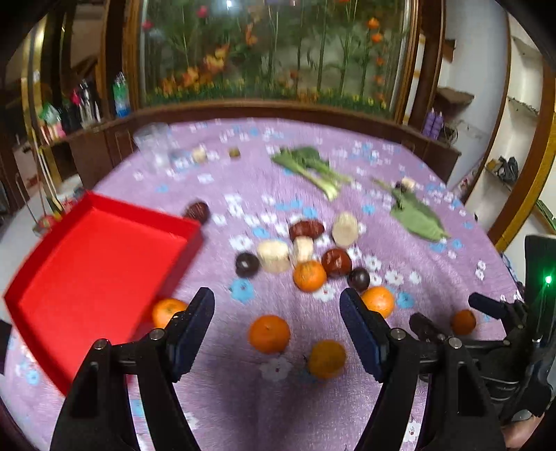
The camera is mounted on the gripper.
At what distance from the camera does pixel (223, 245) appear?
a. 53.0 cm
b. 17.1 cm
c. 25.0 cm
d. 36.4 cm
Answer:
c
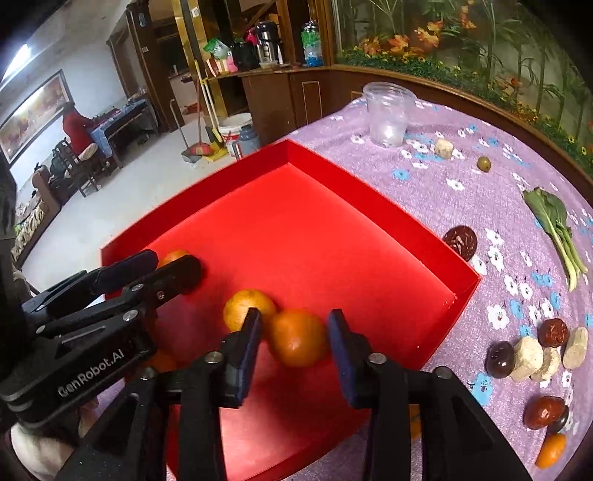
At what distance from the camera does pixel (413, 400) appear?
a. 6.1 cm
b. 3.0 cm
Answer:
a
